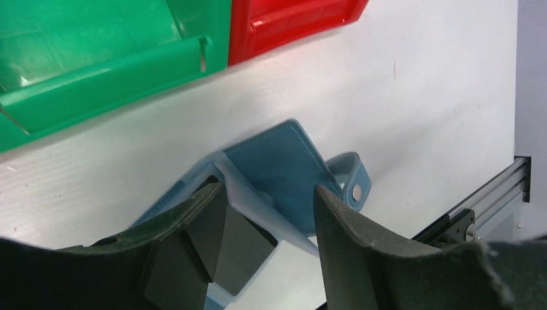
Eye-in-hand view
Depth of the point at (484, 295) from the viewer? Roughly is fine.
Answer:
1 in
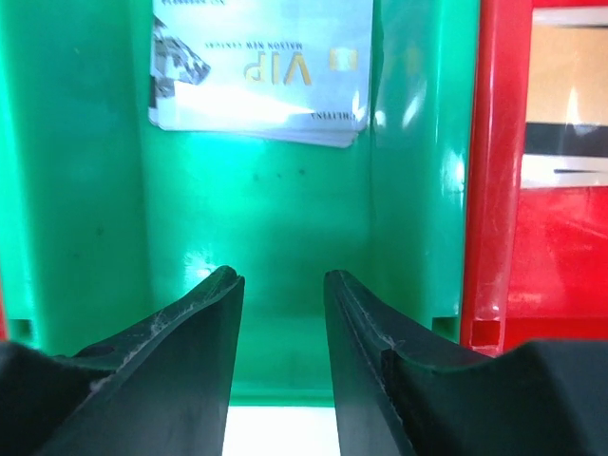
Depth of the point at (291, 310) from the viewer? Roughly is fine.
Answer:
7 in
